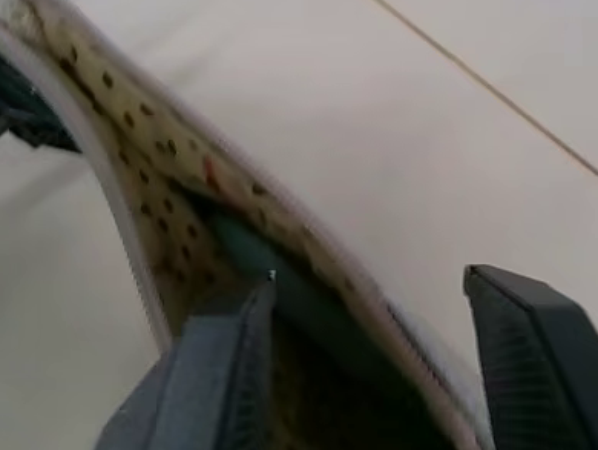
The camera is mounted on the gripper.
which one is more distant point (x=120, y=172) or point (x=132, y=440)
[A] point (x=132, y=440)
[B] point (x=120, y=172)
Answer:
B
What's the camera depth reading for point (x=180, y=258)?
[A] 0.146 meters
[B] 0.070 meters
Answer:
A
How much distance separates the camera from point (x=155, y=214)?
[A] 0.144 meters
[B] 0.310 meters
Answer:
A
